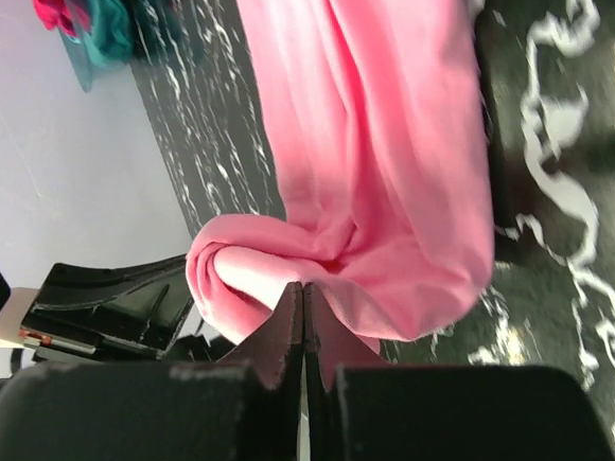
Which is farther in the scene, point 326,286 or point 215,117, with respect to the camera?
point 215,117

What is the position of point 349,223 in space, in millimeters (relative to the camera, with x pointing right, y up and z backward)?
(23, 4, -230)

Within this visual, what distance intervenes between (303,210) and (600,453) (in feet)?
0.838

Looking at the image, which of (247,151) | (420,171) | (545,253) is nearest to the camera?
(545,253)

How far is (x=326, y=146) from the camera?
9.78 inches

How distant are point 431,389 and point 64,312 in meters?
0.319

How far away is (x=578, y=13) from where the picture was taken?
0.129m

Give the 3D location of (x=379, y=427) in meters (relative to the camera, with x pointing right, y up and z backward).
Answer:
(0.005, -0.015, -0.031)

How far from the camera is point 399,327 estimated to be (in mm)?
191

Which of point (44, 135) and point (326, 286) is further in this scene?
point (44, 135)

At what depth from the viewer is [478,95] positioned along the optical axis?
16.6 cm

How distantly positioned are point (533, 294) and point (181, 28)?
41.5 cm

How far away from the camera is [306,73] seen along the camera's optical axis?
0.244 m

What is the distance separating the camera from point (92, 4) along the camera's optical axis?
0.541 meters

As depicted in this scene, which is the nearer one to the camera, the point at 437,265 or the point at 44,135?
the point at 437,265

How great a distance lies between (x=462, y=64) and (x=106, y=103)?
73.8cm

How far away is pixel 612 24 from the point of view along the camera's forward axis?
0.123m

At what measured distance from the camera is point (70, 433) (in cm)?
3.0

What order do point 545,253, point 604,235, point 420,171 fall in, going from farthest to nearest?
point 420,171
point 545,253
point 604,235

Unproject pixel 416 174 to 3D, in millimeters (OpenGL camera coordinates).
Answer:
(50, 26, -190)

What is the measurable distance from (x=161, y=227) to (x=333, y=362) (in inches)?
31.66

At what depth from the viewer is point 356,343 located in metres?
0.090

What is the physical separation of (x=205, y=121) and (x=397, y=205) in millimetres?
332
